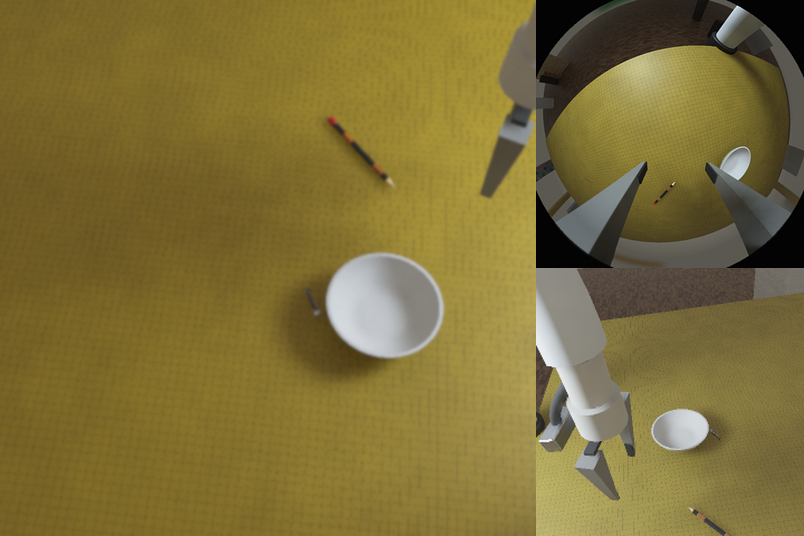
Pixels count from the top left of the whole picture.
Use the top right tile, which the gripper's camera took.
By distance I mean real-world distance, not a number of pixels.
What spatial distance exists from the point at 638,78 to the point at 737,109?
0.244 meters

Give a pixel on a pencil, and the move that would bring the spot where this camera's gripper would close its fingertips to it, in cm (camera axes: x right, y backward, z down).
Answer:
(663, 193), offset (-2.5, -9.9, 11.9)

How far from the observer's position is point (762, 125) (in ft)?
0.622

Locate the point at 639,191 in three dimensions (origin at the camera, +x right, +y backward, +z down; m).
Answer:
(-0.086, -0.210, 0.164)

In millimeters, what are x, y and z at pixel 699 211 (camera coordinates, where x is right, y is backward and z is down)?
(115, -242, 299)

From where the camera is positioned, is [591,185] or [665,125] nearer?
[665,125]

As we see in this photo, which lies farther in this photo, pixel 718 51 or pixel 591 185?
pixel 591 185

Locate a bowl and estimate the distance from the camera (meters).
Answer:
[736, 162], 0.201 meters

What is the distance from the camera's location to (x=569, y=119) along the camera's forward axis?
6.37 inches

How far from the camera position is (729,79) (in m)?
0.164

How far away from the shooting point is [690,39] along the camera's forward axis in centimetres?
78.3

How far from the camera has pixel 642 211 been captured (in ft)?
0.756

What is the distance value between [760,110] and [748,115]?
0.256 feet

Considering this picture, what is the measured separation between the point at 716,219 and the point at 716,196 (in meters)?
0.259

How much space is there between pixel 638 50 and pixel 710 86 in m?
1.318

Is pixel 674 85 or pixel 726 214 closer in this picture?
pixel 674 85

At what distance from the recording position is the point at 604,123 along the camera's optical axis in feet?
0.567

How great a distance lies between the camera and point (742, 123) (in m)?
0.185

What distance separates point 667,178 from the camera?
203 mm
